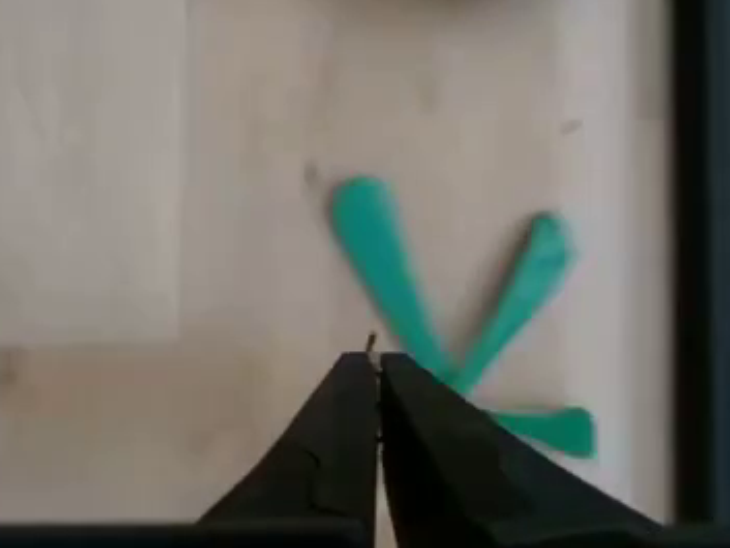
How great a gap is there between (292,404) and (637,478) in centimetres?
15.0

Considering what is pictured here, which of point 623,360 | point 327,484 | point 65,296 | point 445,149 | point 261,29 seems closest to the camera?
point 327,484

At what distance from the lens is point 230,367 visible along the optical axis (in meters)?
0.175

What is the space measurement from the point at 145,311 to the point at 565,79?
0.170 meters

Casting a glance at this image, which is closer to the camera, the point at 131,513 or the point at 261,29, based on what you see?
the point at 131,513

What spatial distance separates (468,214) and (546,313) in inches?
1.87

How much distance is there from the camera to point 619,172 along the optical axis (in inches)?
10.23

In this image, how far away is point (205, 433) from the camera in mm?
172

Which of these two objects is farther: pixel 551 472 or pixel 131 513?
pixel 131 513

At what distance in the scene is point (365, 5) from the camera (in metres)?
0.199

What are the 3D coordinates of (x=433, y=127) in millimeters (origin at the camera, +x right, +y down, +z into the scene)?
(21, -46, 213)

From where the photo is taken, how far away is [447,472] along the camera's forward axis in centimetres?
6.8

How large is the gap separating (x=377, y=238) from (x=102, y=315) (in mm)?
82

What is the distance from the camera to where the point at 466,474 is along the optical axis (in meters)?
0.068

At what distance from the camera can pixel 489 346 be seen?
8.69 inches

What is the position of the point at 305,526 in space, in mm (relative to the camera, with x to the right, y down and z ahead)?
(-3, 13, 36)

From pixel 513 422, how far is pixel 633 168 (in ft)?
0.360

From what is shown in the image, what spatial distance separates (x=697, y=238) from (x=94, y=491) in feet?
0.793

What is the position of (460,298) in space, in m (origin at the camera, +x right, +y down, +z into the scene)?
(0.030, 0.008, 0.218)

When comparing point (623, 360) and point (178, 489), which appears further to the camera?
point (623, 360)

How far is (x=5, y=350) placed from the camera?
0.477 feet

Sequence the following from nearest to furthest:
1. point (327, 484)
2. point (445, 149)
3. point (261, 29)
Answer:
point (327, 484) < point (261, 29) < point (445, 149)

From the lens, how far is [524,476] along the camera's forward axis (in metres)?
0.068
